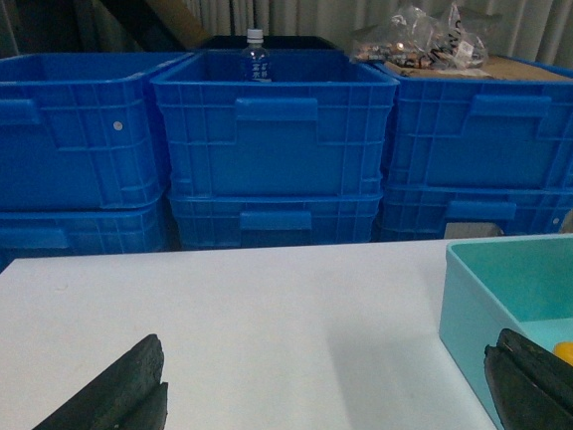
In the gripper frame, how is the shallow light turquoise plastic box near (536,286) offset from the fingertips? Move 0.235 metres right, 0.163 metres down and 0.248 metres forward.
